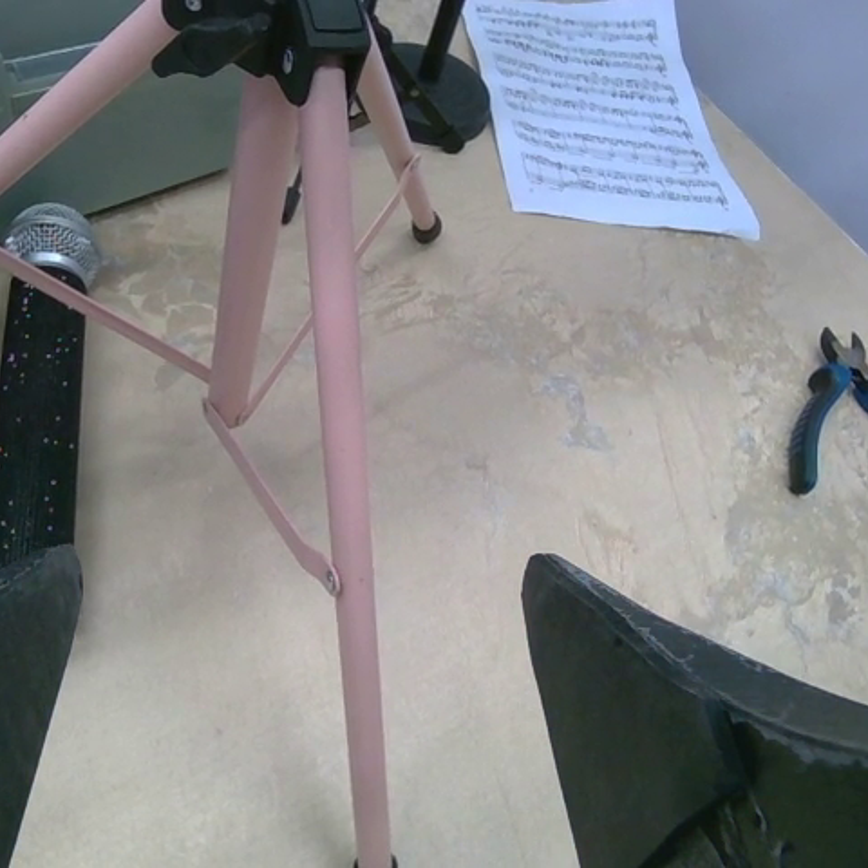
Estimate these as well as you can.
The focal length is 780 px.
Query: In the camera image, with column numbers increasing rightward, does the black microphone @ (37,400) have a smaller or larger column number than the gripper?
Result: smaller
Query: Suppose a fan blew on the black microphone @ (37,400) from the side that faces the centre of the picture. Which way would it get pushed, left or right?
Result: left
